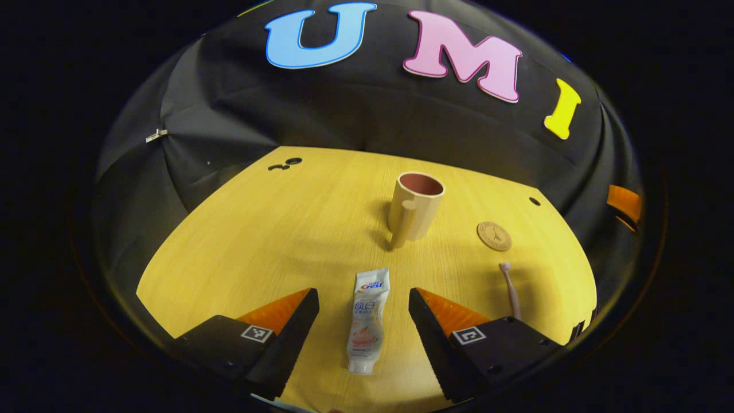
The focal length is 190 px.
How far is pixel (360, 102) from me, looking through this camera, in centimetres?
Around 44.1 cm.
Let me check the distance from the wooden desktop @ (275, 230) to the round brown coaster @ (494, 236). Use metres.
About 0.427 m, straight-line.
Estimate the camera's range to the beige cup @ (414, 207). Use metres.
I'd estimate 0.221 m.
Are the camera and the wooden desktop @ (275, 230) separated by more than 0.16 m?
yes
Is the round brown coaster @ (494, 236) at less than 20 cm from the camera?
no
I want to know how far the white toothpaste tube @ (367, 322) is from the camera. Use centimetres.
It's 17.1 cm away.
